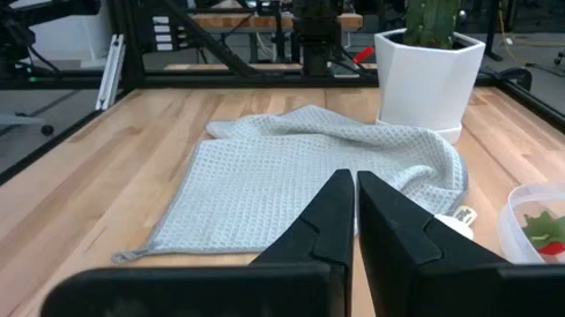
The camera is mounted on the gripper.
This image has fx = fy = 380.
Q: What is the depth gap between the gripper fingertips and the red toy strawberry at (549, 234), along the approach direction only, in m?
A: ~0.165 metres
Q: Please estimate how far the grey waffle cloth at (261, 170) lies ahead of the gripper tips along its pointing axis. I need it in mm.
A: ~300 millimetres
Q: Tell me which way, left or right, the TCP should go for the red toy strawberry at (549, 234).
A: right
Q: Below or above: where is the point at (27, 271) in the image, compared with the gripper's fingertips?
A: below
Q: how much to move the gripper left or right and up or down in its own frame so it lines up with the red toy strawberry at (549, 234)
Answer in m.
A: 0.177 metres to the right, 0.144 metres down
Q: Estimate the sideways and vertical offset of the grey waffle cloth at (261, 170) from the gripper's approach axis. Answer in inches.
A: 3.5 inches to the left, 6.1 inches down
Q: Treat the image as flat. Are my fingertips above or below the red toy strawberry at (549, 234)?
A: above
